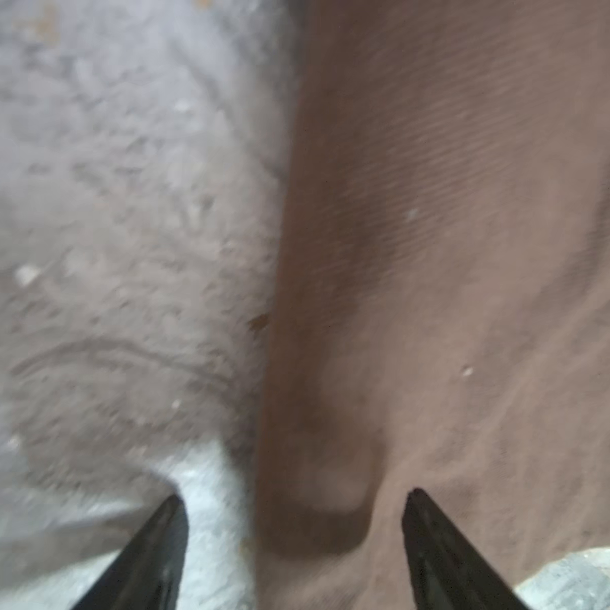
> how much left or right till im lined up with the brown cloth near (536, 240)
In cm, please.
6.2cm to the right.
> How far ahead, along the approach direction, is the brown cloth near (536, 240) from the gripper fingers? In cm, please.
About 2.3cm.
